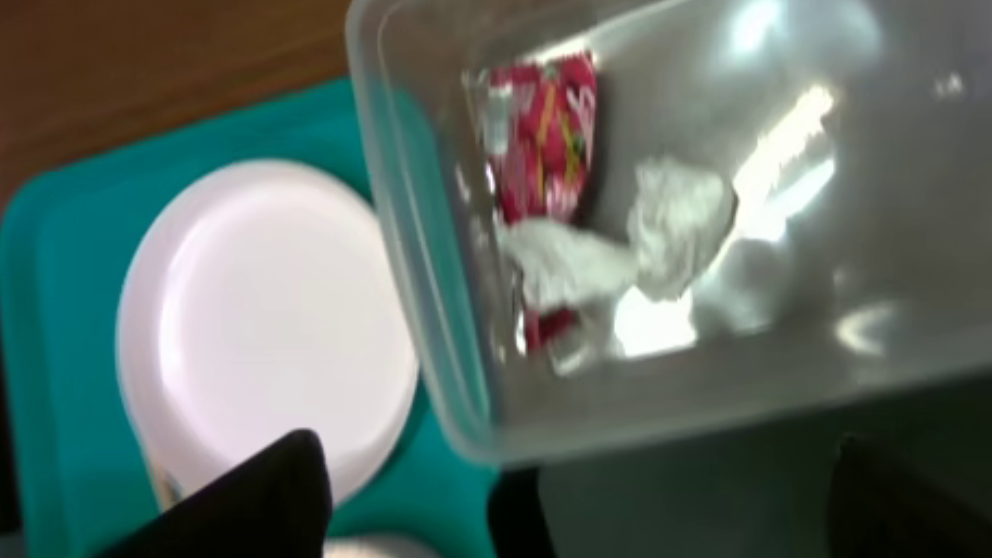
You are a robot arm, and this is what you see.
fingertips to the white round plate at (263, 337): 33.5 cm
gripper tip distance to the white tissue at (582, 270): 19.7 cm
